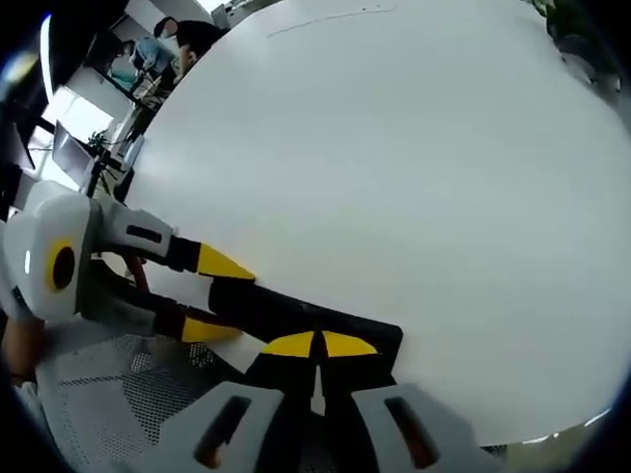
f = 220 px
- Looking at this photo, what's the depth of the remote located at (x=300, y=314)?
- approximately 0.137 m
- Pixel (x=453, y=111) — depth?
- approximately 0.136 m
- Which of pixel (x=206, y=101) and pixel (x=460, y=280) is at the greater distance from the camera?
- pixel (x=206, y=101)
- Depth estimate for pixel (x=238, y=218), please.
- approximately 0.193 m
